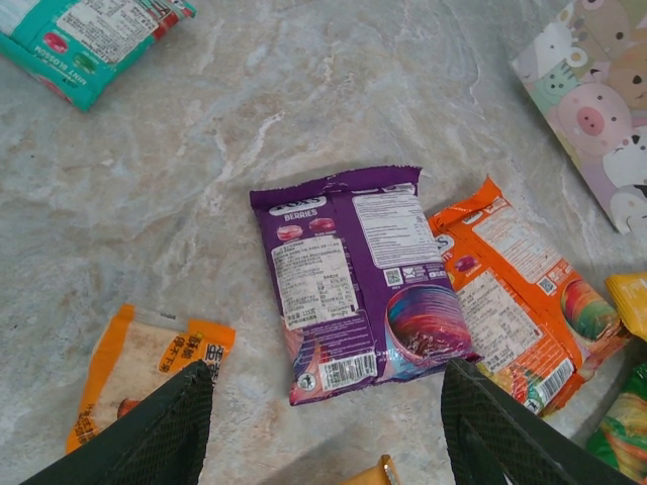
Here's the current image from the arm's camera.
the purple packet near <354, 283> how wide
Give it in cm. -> Around 12.1 centimetres, I'd say.
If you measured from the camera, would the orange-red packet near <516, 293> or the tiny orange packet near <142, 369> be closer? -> The closer one is the tiny orange packet.
